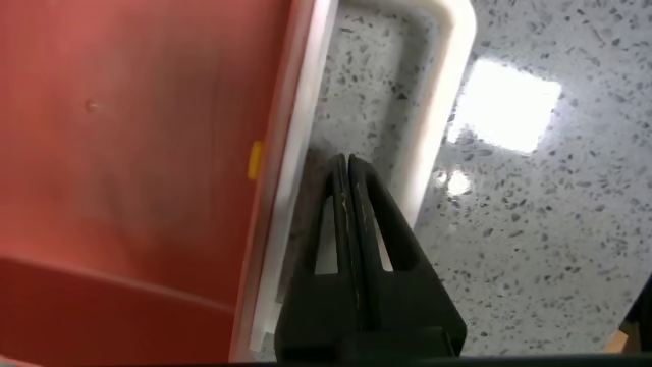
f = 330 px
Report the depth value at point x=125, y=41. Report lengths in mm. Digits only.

142

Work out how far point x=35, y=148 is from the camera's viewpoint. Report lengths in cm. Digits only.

15.8

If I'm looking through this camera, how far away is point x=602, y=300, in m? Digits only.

0.160

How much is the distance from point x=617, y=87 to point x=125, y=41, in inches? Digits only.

8.3

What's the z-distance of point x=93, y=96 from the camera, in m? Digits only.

0.150

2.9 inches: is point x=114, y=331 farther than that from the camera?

yes

